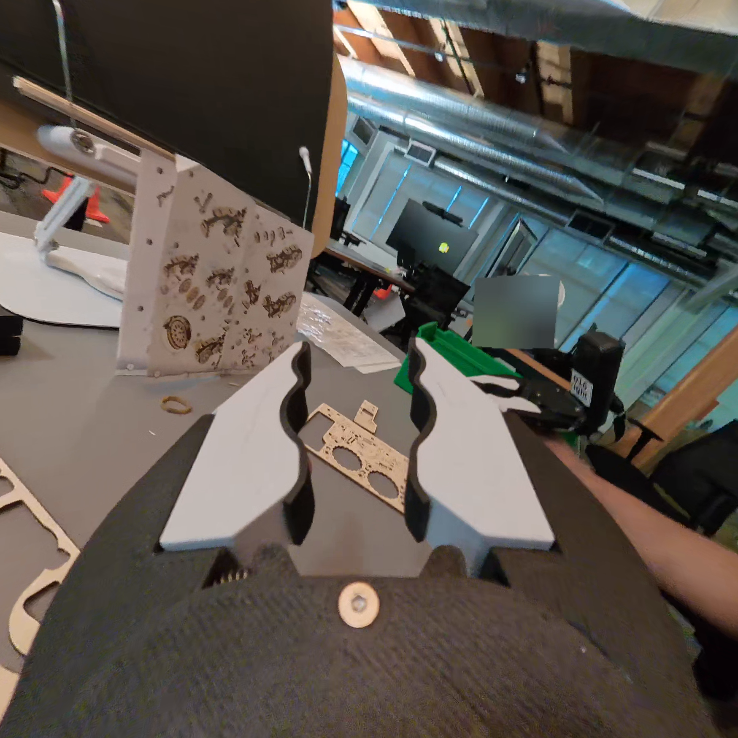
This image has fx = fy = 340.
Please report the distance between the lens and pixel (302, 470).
7.5 centimetres
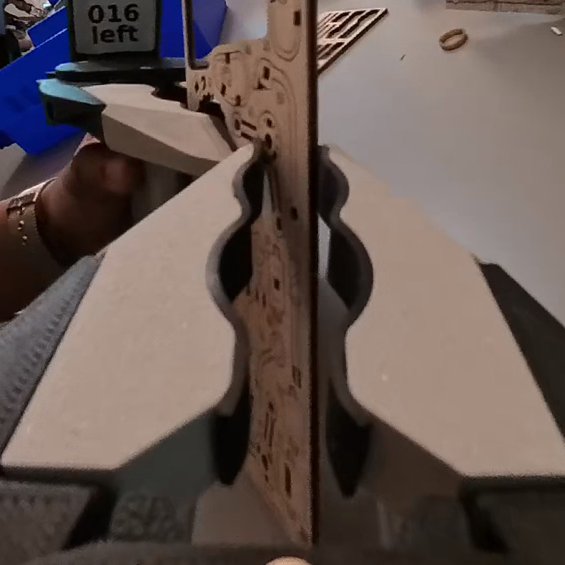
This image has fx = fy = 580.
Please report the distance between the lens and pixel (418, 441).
7.0 centimetres
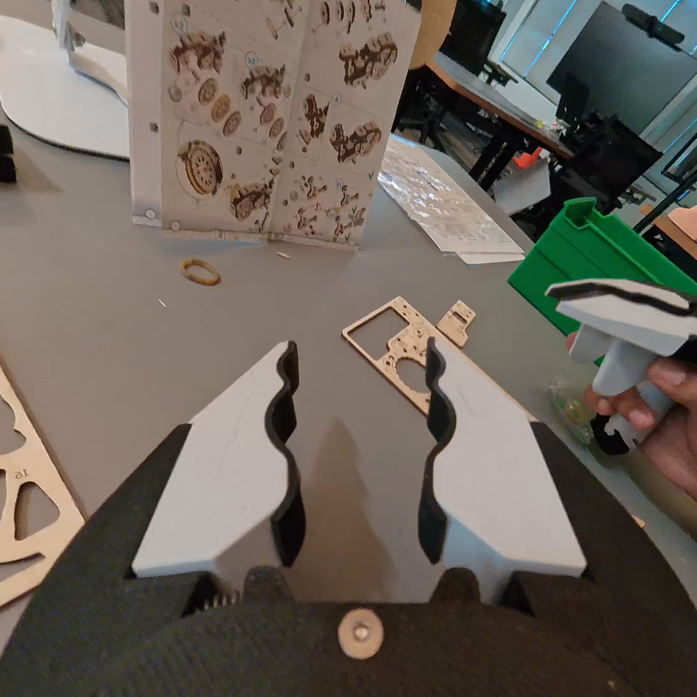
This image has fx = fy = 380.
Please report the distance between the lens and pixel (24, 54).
30.1 centimetres
